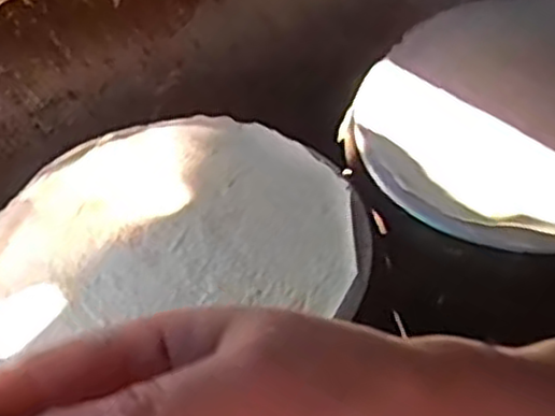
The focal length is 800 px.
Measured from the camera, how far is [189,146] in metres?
0.895

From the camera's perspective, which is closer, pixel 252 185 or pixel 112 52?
pixel 252 185

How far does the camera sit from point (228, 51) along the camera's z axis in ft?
3.588

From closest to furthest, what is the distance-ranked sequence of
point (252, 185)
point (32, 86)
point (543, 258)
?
point (543, 258) < point (252, 185) < point (32, 86)

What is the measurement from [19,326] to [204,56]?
0.479m

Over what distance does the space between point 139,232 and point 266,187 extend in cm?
13.3

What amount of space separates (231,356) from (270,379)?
0.012 metres

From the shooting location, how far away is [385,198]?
806mm

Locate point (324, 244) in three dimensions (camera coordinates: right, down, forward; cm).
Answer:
(4.4, 3.4, 75.3)

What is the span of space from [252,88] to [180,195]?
13.70 inches

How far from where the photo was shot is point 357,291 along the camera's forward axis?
2.359ft

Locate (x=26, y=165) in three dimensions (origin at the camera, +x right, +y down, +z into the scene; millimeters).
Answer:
(-321, -54, 1058)

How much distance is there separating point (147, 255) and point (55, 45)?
13.27 inches

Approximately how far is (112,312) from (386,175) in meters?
0.311

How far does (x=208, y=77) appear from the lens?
3.604ft

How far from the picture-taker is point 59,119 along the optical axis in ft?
3.441

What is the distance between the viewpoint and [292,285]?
0.727 m

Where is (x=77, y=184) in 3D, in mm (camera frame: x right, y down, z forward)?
(-211, -24, 870)

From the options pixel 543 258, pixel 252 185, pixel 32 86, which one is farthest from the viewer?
pixel 32 86

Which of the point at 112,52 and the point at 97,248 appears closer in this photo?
the point at 97,248

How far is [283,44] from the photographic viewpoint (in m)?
1.131

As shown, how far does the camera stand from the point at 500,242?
736mm

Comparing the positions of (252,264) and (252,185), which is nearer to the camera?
(252,264)
